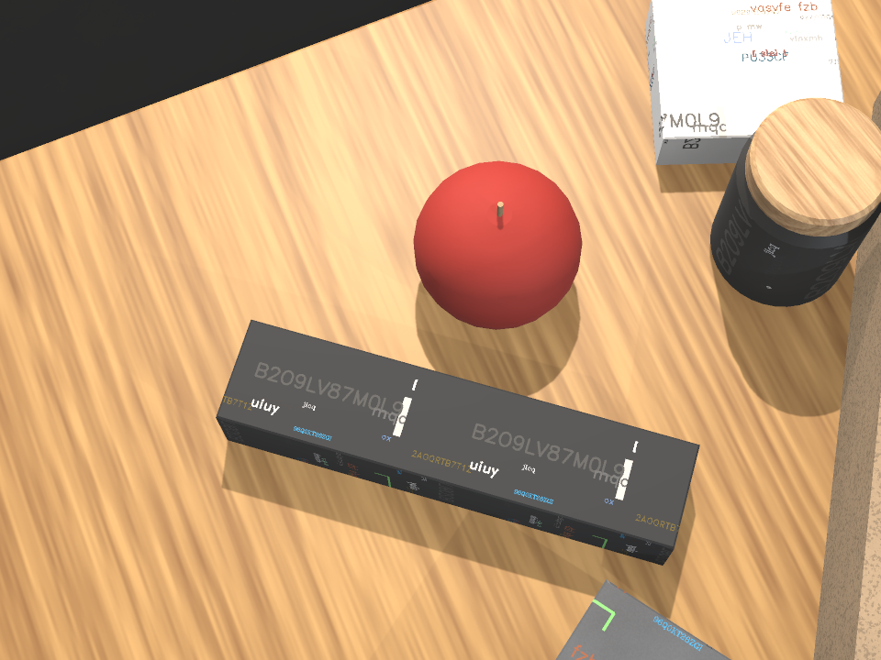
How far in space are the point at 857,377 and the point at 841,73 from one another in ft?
0.550

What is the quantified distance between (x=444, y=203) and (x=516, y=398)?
0.089 metres

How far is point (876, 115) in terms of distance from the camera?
28.71 inches

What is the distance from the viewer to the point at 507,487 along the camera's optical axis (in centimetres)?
64.3

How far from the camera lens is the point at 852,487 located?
639 millimetres

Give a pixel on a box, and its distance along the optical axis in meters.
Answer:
(733, 71), 0.718 meters

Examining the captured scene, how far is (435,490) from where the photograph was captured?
0.663 meters

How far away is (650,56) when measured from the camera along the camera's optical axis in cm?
74.4

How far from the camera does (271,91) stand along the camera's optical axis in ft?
2.457

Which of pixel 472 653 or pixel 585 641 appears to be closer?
pixel 585 641

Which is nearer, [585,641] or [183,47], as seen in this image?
[585,641]

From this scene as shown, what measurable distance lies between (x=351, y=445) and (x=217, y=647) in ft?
0.347

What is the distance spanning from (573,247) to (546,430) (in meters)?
0.080

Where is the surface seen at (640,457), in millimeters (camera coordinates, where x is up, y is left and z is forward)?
(-54, -84, 647)

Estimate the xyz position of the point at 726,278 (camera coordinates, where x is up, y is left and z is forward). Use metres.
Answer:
(0.024, -0.131, 0.706)

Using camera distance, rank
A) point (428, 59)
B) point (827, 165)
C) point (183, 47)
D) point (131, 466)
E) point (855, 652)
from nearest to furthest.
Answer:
point (855, 652), point (827, 165), point (131, 466), point (428, 59), point (183, 47)

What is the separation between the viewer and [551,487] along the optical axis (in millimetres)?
643

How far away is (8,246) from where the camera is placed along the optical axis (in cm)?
72.3
